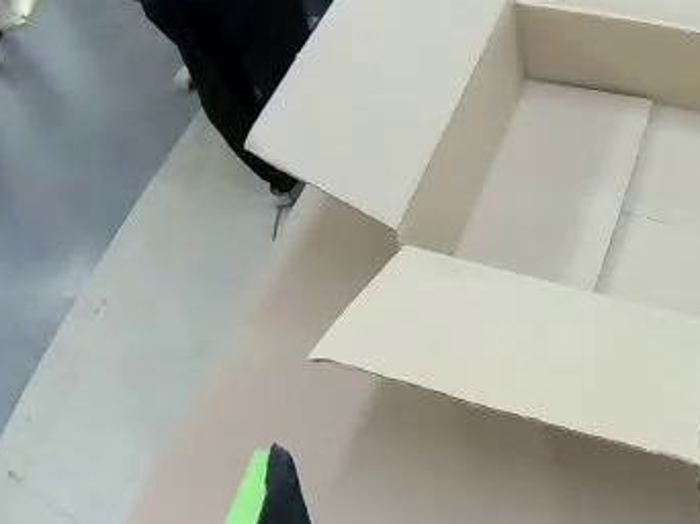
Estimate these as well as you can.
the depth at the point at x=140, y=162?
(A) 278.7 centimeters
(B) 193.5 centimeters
(B) 193.5 centimeters

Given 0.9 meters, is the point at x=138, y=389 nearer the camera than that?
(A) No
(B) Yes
(A) No

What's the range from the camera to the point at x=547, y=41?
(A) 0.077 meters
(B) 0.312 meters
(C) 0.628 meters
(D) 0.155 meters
(C) 0.628 meters

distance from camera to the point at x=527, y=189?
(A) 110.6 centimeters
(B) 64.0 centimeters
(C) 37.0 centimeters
(B) 64.0 centimeters

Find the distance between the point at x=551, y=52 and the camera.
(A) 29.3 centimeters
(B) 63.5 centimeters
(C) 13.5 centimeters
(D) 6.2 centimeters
(B) 63.5 centimeters

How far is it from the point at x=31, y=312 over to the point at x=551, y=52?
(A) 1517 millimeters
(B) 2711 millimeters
(A) 1517 millimeters

